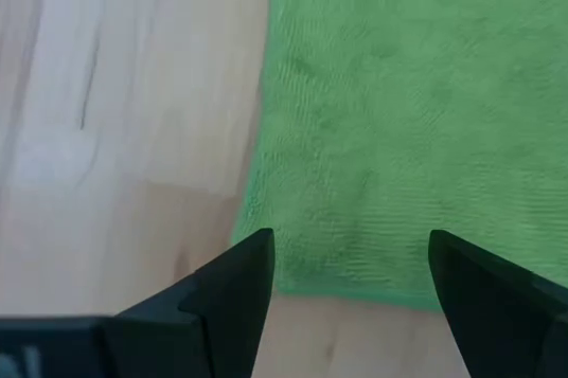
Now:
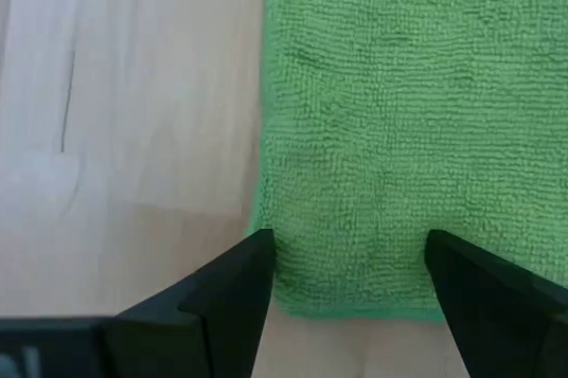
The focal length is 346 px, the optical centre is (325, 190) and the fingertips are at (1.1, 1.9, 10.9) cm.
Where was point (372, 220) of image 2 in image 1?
[351, 213]
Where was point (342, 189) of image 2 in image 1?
[327, 184]
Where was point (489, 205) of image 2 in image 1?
[460, 206]
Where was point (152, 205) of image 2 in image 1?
[158, 182]
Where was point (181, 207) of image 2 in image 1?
[183, 184]
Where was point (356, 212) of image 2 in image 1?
[338, 206]
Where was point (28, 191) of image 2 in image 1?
[49, 162]
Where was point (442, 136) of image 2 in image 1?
[421, 142]
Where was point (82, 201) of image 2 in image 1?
[95, 174]
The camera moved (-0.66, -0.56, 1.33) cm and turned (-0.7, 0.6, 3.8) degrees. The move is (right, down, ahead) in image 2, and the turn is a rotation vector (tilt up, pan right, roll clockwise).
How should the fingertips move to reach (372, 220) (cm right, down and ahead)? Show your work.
Match in image 1: (351, 213)
Lens distortion: small
Without the rotation = (351, 213) rotated by (0.7, -0.6, -3.8) degrees = (349, 207)
Disparity in x = 349 - 372 = -23 px
Pixels from centre = 349 - 325 = 24 px
Depth = (focal length * move right - pixels from centre * move ahead) / disparity = (346 * (-0.66) - 24 * 1.33) / (-23) = (-228.36 - 31.92) / (-23) = -260.28 / (-23) = 11.3 cm
Right of the camera = (x - centre x) * depth / focal length = (372 - 325) * 11.3 / 346 = 1.5 cm
Down from the camera = (y - centre y) * depth / focal length = (220 - 190) * 11.3 / 346 = 1.0 cm
Offset = (right, down, depth) - fingertips = (1.5, 1.0, 11.3) - (1.1, 1.9, 10.9) = (0.4, -0.9, 0.4) cm
Between the fingers? maybe
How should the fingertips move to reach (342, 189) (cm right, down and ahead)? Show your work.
Match in image 1: (327, 184)
Lens distortion: small
Without the rotation = (327, 184) rotated by (0.7, -0.6, -3.8) degrees = (323, 180)
Disparity in x = 323 - 342 = -19 px
Pixels from centre = 323 - 325 = -2 px
Depth = (focal length * move right - pixels from centre * move ahead) / disparity = (346 * (-0.66) - (-2) * 1.33) / (-19) = (-228.36 - (-2.66)) / (-19) = -225.7 / (-19) = 11.9 cm
Right of the camera = (x - centre x) * depth / focal length = (342 - 325) * 11.9 / 346 = 0.6 cm
Down from the camera = (y - centre y) * depth / focal length = (189 - 190) * 11.9 / 346 = 0.0 cm
Offset = (right, down, depth) - fingertips = (0.6, 0.0, 11.9) - (1.1, 1.9, 10.9) = (-0.5, -1.9, 1.0) cm
Between the fingers? maybe
